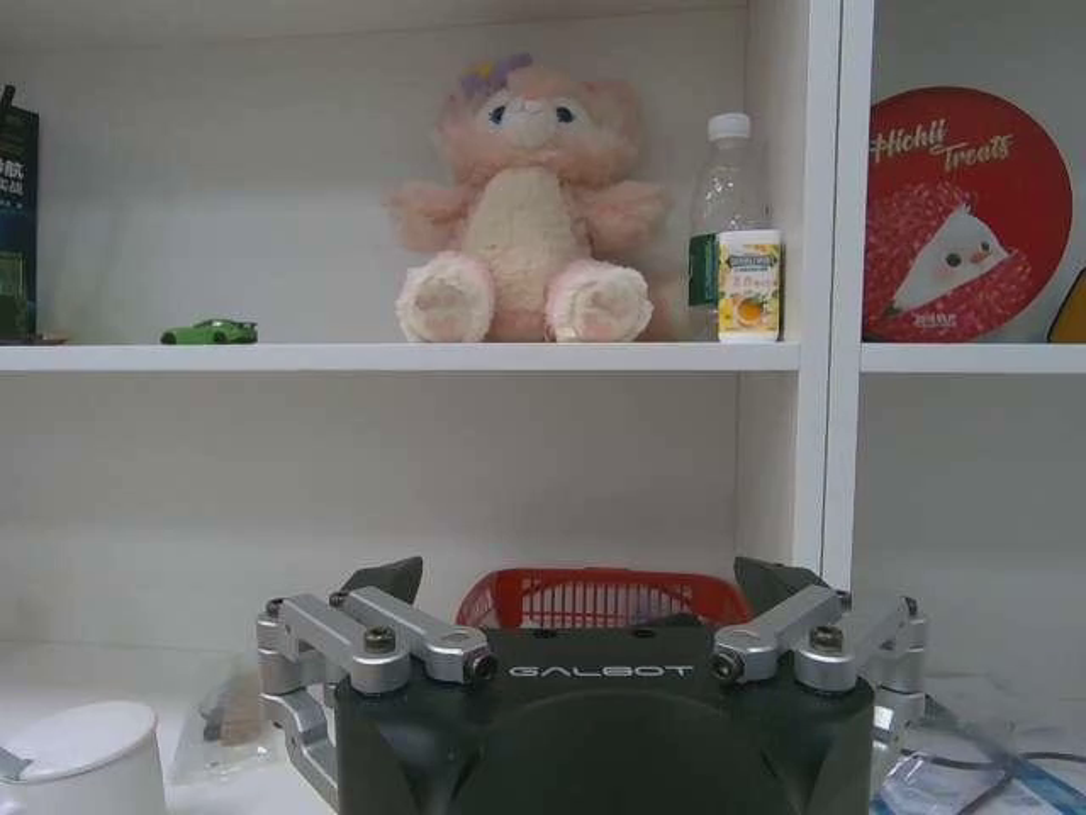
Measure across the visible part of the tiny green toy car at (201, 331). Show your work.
Actual span ≈ 7.8 cm
Edges: (165, 331), (257, 331)
Span in the image = 257 − 165 = 92 px
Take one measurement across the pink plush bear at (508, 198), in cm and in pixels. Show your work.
Actual span ≈ 23.5 cm
Edges: (391, 200), (664, 197)
Span in the image = √((664 − 391)² + (200 − 197)²) = 273 px
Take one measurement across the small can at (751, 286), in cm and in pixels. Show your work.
Actual span ≈ 4.3 cm
Edges: (718, 286), (781, 286)
Span in the image = 781 − 718 = 63 px
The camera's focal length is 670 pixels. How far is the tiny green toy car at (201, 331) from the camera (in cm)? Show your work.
Distance = focal length × actual span ÷ span in the image = 670 × 7.8 ÷ 92 = 56.8 cm
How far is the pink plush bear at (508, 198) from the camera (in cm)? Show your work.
Distance = focal length × actual span ÷ span in the image = 670 × 23.5 ÷ 273 = 57.7 cm
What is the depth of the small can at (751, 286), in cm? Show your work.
Distance = focal length × actual span ÷ span in the image = 670 × 4.3 ÷ 63 = 45.7 cm
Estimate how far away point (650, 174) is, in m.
0.654
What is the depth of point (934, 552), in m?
0.662
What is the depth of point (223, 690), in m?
0.642
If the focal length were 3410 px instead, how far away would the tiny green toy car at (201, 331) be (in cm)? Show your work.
Distance = focal length × actual span ÷ span in the image = 3410 × 7.8 ÷ 92 = 289.1 cm
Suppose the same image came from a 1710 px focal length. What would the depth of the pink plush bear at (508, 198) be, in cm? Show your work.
Distance = focal length × actual span ÷ span in the image = 1710 × 23.5 ÷ 273 = 147.2 cm
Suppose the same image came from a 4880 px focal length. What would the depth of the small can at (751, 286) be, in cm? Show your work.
Distance = focal length × actual span ÷ span in the image = 4880 × 4.3 ÷ 63 = 333.1 cm
